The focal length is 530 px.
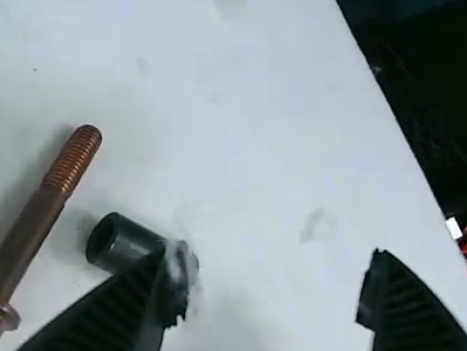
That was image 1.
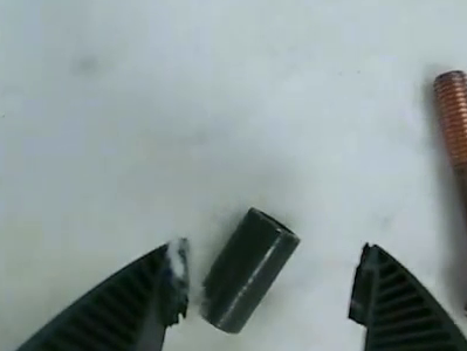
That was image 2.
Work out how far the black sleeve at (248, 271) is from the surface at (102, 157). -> 6.5 cm
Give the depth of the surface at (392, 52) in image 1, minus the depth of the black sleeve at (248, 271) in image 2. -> 36.5 cm
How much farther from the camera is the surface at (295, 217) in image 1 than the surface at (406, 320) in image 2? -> 15.7 cm
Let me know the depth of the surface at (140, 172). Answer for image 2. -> 17.9 cm
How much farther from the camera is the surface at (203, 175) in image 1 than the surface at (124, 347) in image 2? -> 12.6 cm
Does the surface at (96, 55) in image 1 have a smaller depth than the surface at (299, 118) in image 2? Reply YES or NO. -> NO
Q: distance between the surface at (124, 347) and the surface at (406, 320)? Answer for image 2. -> 5.3 cm
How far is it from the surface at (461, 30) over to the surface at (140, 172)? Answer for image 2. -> 11.1 cm
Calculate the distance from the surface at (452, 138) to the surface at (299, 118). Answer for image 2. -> 4.6 cm
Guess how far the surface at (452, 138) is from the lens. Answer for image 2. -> 16.2 cm
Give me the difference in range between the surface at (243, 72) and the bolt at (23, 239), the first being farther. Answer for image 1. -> 11.0 cm
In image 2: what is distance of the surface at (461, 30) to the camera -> 16.4 cm
